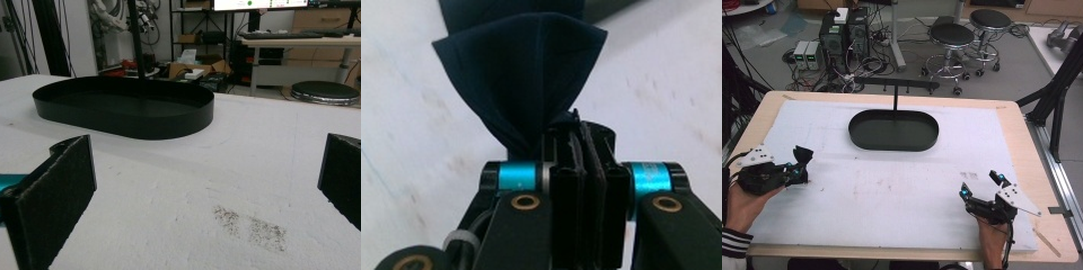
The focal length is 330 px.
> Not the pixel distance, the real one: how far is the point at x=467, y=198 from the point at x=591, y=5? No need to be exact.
Just about 19 centimetres.
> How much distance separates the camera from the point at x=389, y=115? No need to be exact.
Roughly 23 centimetres.
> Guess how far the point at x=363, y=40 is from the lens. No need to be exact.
The camera is 28 centimetres from the point at x=363, y=40.
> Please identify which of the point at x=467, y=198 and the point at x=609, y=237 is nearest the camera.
The point at x=609, y=237 is in front.
